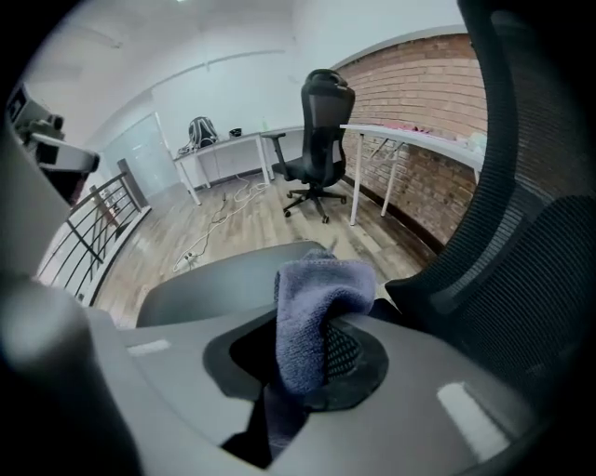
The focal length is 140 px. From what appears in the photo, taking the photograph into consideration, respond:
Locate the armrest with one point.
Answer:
(229, 279)

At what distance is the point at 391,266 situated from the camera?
81.8cm

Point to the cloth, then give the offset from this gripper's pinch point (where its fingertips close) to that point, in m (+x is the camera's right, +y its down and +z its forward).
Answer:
[317,311], offset (0.016, -0.007, -0.026)

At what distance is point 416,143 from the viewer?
364 millimetres

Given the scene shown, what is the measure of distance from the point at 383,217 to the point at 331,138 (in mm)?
816

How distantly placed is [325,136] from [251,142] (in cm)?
188.9

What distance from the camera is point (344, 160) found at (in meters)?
1.015

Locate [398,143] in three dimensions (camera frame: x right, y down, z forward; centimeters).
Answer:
(64.6, -63.5, 72.8)

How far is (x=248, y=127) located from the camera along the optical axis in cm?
182.0

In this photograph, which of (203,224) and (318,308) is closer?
(318,308)

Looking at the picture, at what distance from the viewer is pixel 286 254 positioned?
0.506 feet

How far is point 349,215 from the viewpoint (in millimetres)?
1249

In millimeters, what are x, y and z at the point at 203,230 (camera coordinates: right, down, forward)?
(-1056, -84, 1329)

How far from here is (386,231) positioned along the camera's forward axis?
105.1 centimetres

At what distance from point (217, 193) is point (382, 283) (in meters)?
2.427

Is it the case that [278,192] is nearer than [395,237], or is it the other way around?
[395,237]

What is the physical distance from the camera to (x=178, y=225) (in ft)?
4.854

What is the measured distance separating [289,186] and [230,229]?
3.235 feet

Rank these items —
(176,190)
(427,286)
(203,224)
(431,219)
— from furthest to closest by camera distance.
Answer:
1. (176,190)
2. (203,224)
3. (431,219)
4. (427,286)
